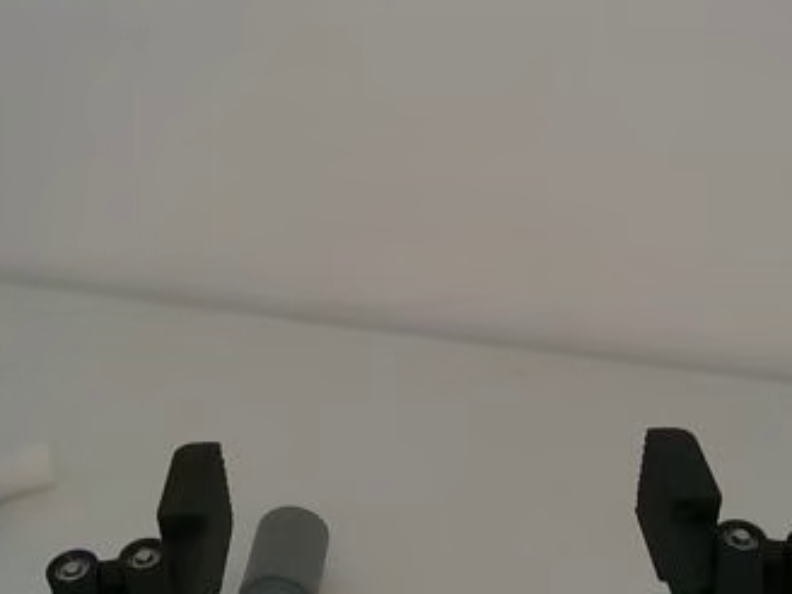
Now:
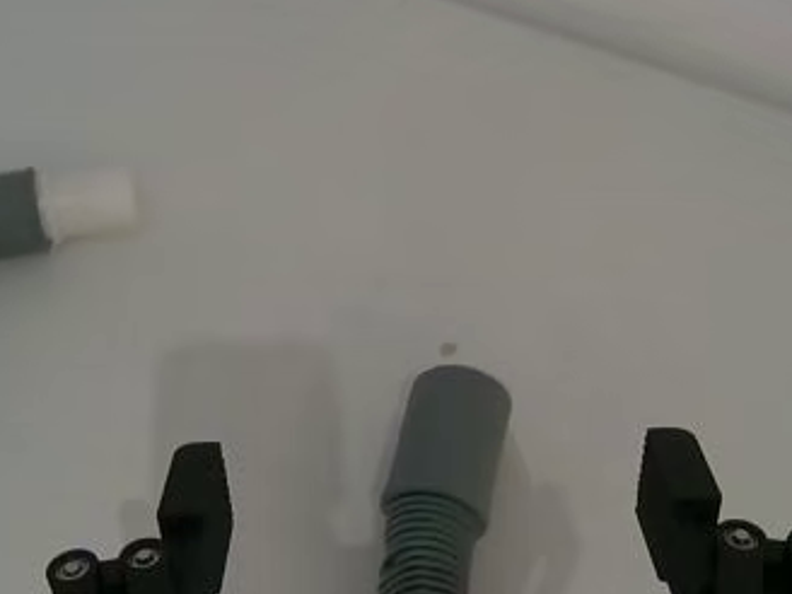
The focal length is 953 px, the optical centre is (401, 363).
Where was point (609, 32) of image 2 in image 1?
[389, 326]
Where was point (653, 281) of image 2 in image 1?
[435, 469]
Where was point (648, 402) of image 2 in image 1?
[440, 543]
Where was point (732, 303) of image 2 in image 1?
[493, 474]
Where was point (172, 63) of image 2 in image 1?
[70, 382]
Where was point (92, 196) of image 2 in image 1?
[18, 465]
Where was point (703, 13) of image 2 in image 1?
[448, 302]
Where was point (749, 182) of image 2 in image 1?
[497, 401]
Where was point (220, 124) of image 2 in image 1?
[109, 415]
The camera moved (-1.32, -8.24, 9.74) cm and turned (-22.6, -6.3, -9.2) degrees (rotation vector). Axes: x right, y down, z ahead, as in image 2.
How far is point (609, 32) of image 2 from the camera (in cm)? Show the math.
Same point in image 1: (389, 326)
Lens distortion: small
Corrected for the turn = (389, 326) rotated by (22.6, 6.3, 9.2) degrees = (539, -70)
Shift in y = -70 − 32 = -102 px
Pixels from centre = -70 − 363 = -433 px
Depth = (focal length × move down − pixels from centre × move ahead) / shift = (953 × (-8.24) − (-433) × 9.74) / (-102) = (-7852.72 − (-4217.42)) / (-102) = -3635.3 / (-102) = 35.6 cm
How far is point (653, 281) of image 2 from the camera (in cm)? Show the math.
Same point in image 1: (435, 469)
Lens distortion: small
Corrected for the turn = (435, 469) rotated by (22.6, 6.3, 9.2) degrees = (558, 99)
Shift in y = 99 − 281 = -182 px
Pixels from centre = 99 − 363 = -264 px
Depth = (focal length × move down − pixels from centre × move ahead) / shift = (953 × (-8.24) − (-264) × 9.74) / (-182) = (-7852.72 − (-2571.36)) / (-182) = -5281.36 / (-182) = 29.0 cm
